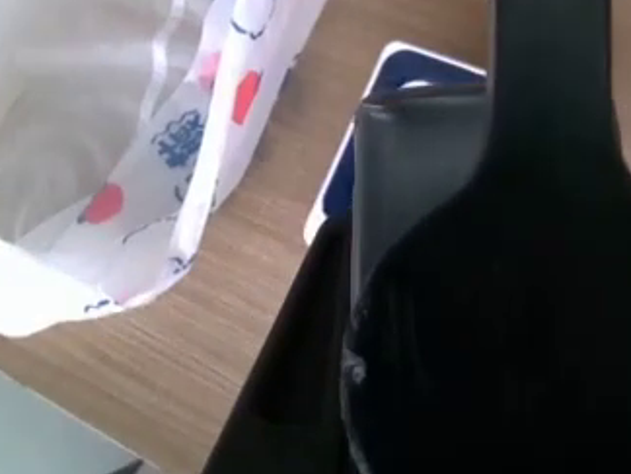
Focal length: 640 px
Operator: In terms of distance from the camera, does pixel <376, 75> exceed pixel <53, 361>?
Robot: no
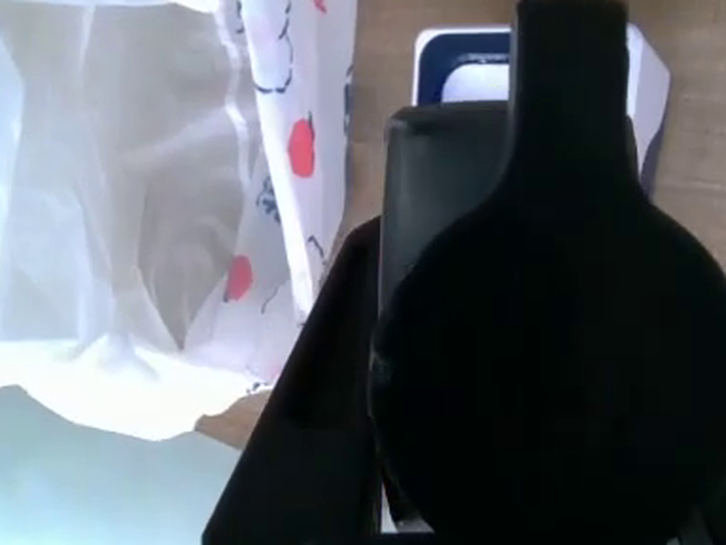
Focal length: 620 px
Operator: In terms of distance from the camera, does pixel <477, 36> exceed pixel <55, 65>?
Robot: no
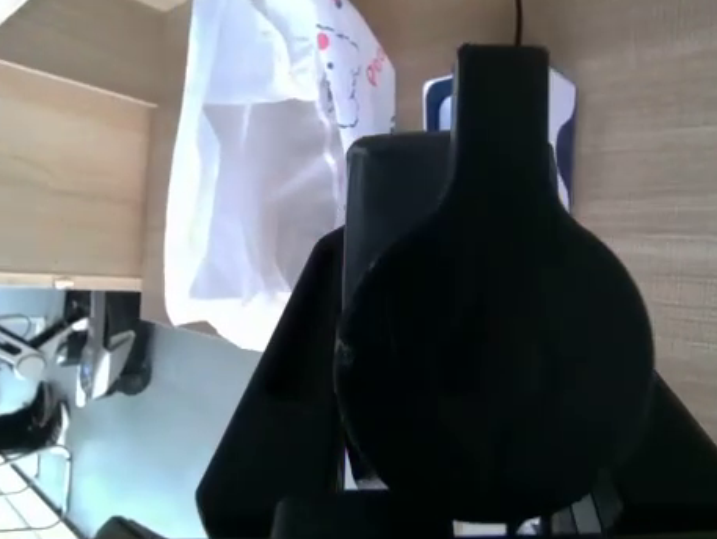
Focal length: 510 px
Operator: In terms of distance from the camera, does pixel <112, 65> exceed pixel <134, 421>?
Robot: no
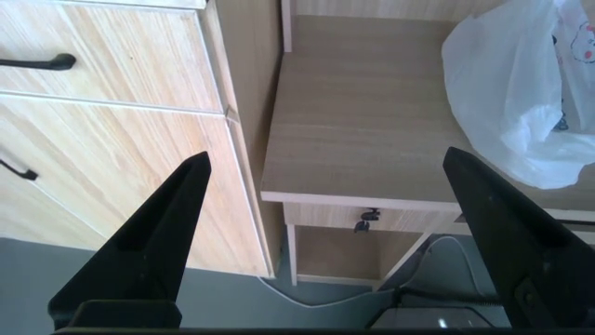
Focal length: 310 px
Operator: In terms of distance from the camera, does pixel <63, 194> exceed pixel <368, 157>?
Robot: yes
